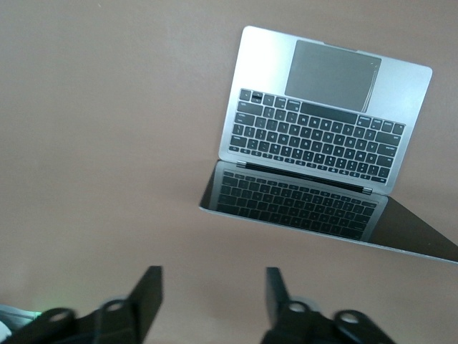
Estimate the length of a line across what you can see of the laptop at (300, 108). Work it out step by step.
Real span ≈ 30.3 cm
Edge pixels: (229, 93), (411, 133)
Span in pixels = √((411 − 229)² + (133 − 93)²) = 186 px
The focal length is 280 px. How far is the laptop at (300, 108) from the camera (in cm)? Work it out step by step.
Depth = focal length × real span / span in pixels = 280 × 30.3 / 186 = 45.6 cm
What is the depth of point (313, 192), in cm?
40.5
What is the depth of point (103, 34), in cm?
43.1
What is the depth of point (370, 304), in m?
0.52
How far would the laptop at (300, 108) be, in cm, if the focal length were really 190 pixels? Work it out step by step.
Depth = focal length × real span / span in pixels = 190 × 30.3 / 186 = 31.0 cm
